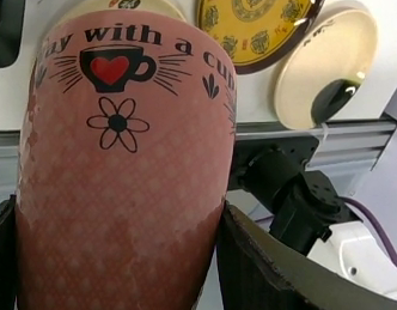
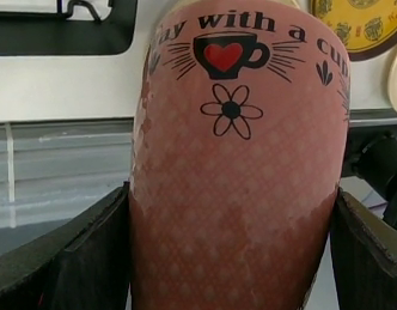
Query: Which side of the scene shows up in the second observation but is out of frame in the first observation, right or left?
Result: left
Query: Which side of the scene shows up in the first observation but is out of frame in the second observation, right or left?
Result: right
